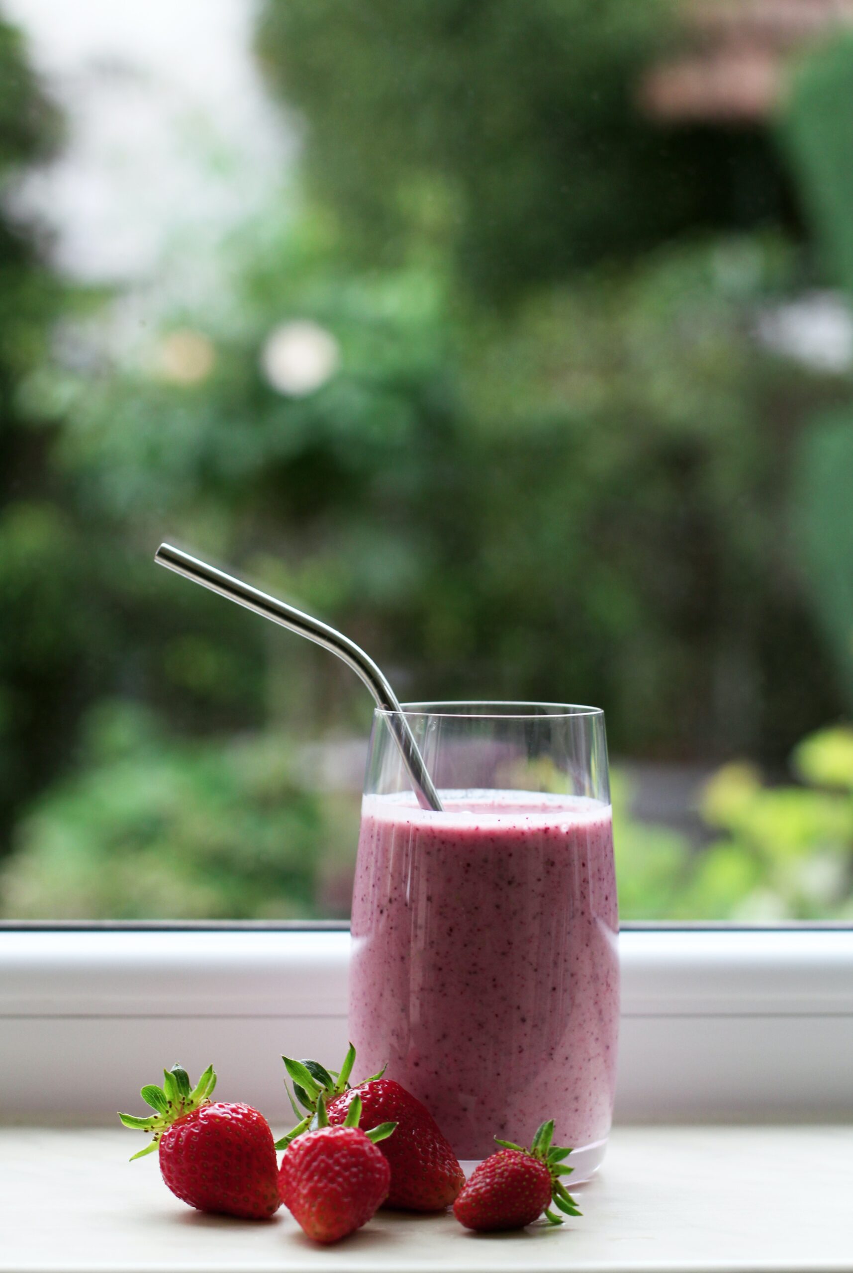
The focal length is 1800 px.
Q: need width of the green strawberry calyx at pixel 322,1094
A: 1.3 in
Q: Judging true size rather than image size, which is larger, the glass rim or the clear glass tumbler?
A: the clear glass tumbler
Q: How wide does the hand have to open to take the clear glass tumbler?
A: 2.8 in
Q: How long do you think the ripe red strawberry at pixel 408,1143 is?
A: 2.3 in
Q: Does a 0.73 in opening suffice to grasp the ripe red strawberry at pixel 408,1143 across its width?
A: no
Q: How much jaw opening does the stainless steel straw require?
A: 0.2 in
